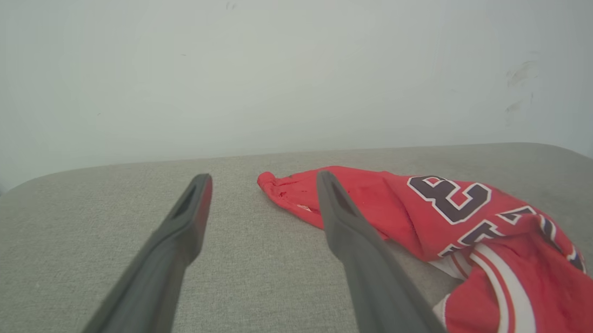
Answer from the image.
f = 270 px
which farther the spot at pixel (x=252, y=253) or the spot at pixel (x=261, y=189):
the spot at pixel (x=261, y=189)
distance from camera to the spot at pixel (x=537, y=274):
18.3 cm
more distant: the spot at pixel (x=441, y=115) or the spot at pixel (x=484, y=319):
the spot at pixel (x=441, y=115)
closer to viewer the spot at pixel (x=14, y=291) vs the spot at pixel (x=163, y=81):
the spot at pixel (x=14, y=291)
